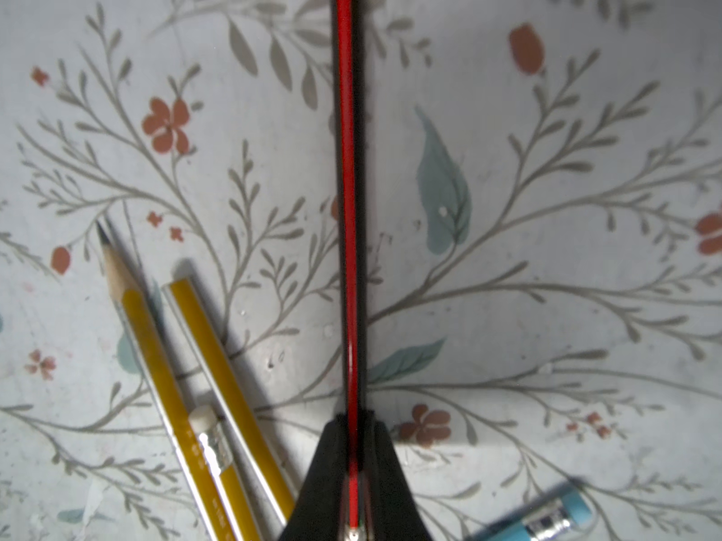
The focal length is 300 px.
Operator: Pick the farther one: the mat at [548, 140] or point [198, 432].
Robot: point [198, 432]
Operator: Of the two, point [326, 61] and point [622, 423], which is closest to the camera?
Robot: point [326, 61]
Operator: Looking at this photo, what's the depth of the red pencil at [350, 186]? Round it. Don't use digits.
Robot: seven centimetres
Operator: How much is the distance from the red pencil at [350, 186] to point [198, 432]? Round it. Don't use digits.
Robot: eight centimetres
Operator: What is the depth value of point [648, 247]? Round it. Don't use digits.
Robot: eight centimetres
Operator: What's the camera's distance to point [714, 238]? Round it. Don't use digits.
Robot: seven centimetres
